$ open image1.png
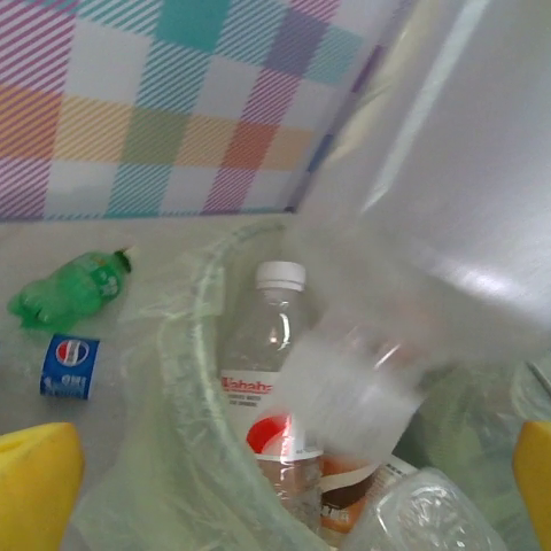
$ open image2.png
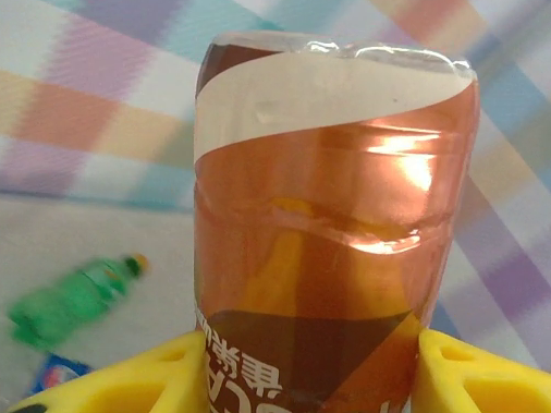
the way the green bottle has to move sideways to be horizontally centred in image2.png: right.
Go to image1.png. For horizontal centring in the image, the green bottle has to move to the right.
